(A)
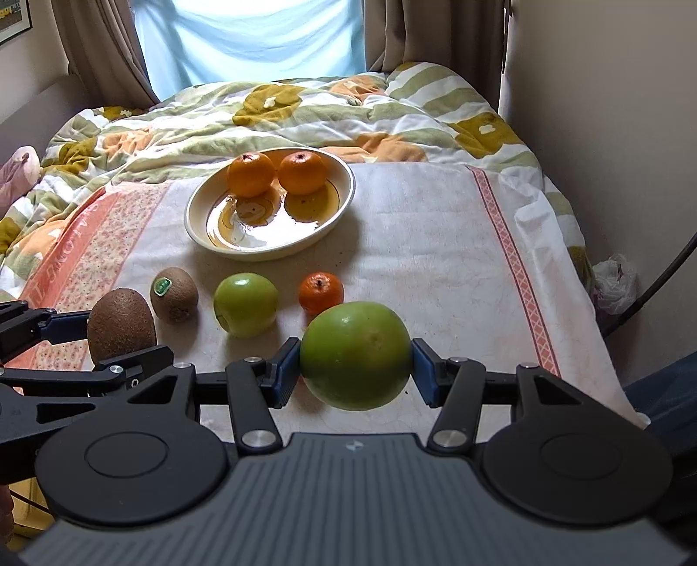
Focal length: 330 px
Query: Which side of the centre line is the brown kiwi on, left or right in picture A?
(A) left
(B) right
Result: A
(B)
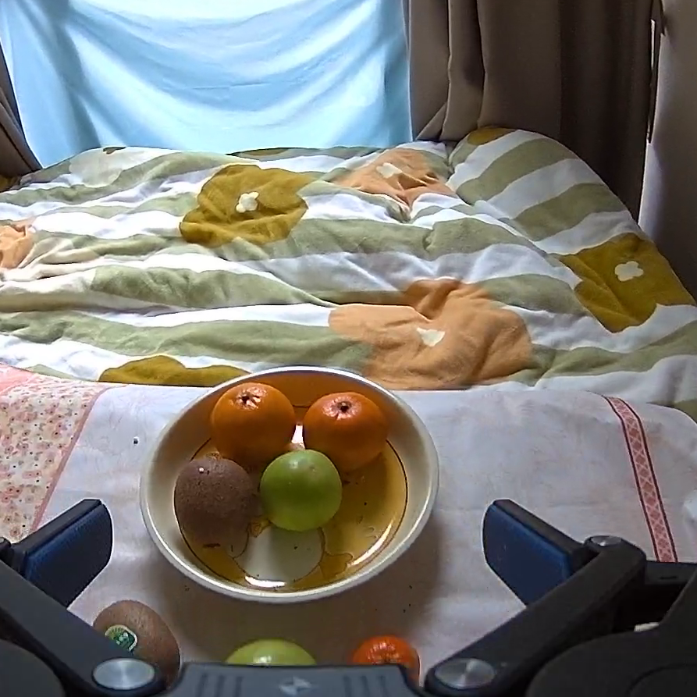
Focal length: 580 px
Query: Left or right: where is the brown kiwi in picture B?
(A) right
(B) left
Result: B
